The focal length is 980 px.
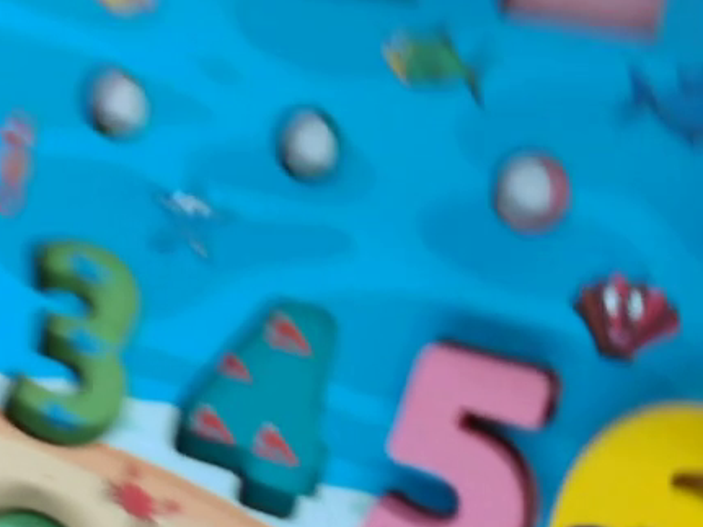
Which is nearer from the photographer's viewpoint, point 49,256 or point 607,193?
point 607,193

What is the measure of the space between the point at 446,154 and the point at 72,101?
0.07 m

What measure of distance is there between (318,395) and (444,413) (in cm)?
2.5

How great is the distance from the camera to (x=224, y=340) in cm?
17.0

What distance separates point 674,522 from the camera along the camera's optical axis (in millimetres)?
140

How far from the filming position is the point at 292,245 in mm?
166

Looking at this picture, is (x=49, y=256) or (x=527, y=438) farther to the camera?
(x=49, y=256)

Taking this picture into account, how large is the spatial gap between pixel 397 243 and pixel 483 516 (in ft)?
0.15

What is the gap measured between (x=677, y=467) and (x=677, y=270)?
0.03 meters

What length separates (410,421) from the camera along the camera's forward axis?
15.4 centimetres

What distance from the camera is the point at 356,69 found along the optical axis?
16.3 centimetres

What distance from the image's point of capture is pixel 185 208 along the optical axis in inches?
6.75

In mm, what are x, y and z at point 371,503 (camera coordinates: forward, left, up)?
(162, -3, -40)

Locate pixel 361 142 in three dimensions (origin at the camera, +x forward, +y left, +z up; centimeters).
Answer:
(16.3, -0.2, 2.0)

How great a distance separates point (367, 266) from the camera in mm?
162

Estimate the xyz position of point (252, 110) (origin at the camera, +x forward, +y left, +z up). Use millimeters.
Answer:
(168, 17, 26)

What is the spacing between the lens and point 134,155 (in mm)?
174

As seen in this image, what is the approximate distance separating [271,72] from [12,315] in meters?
0.07

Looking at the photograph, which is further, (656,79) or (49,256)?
(49,256)

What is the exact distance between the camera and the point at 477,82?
0.16 meters

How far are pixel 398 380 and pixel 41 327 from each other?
0.07 metres
